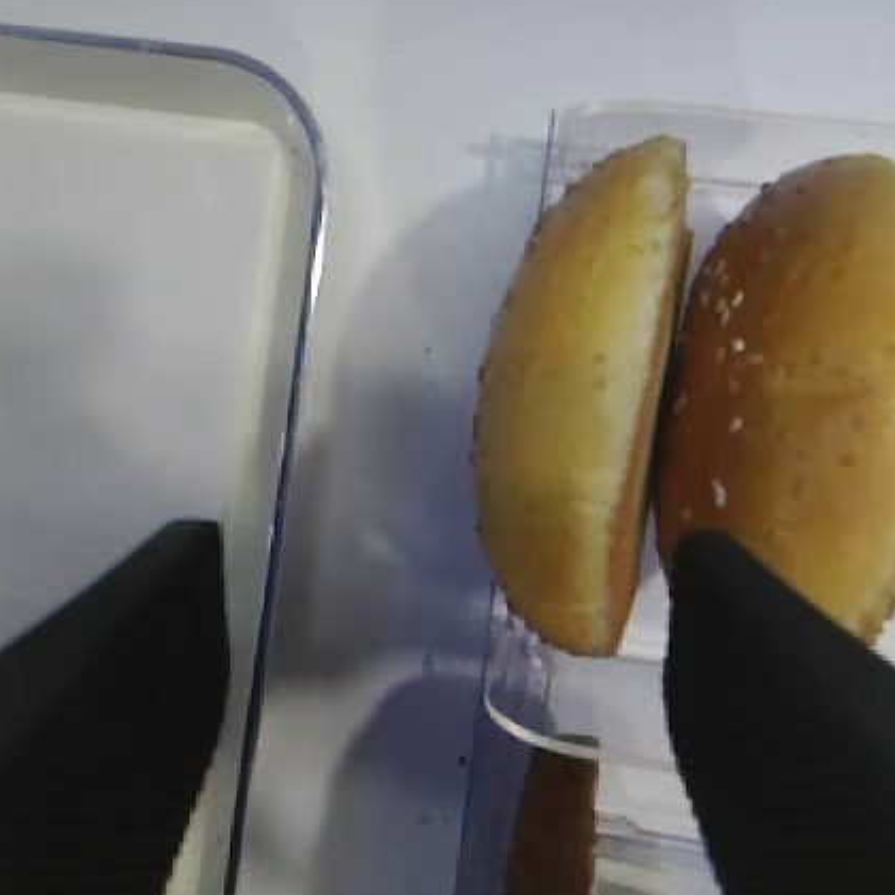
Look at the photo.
The distance from the fingertips to the meat patty is 8.3 centimetres.
